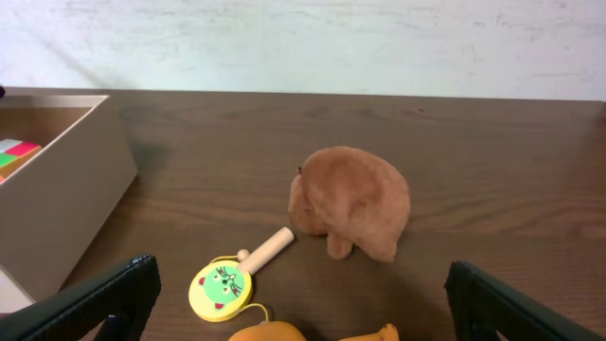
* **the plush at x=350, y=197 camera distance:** 24.5 cm.
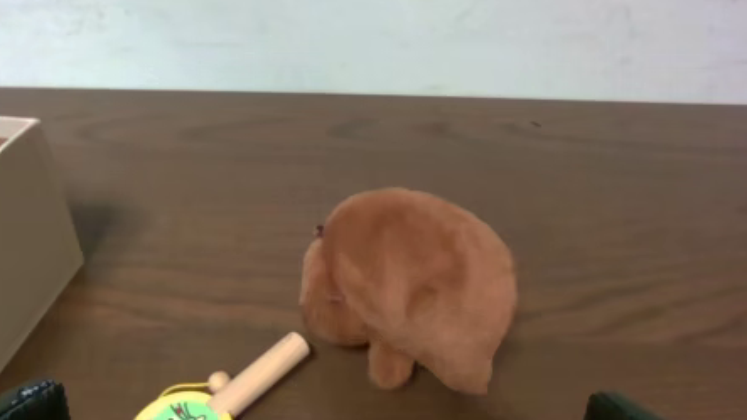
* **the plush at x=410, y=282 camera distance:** 24.6 cm.
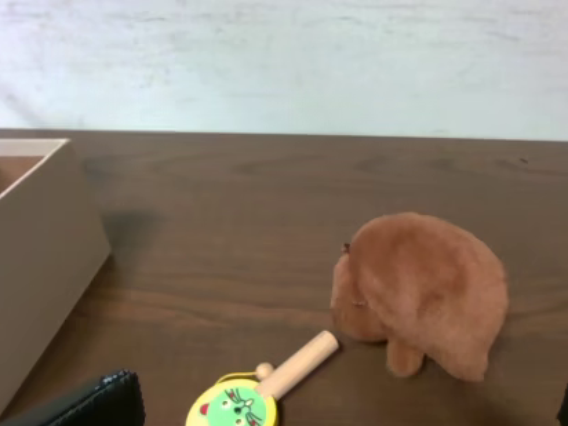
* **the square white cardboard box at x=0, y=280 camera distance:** 25.0 cm.
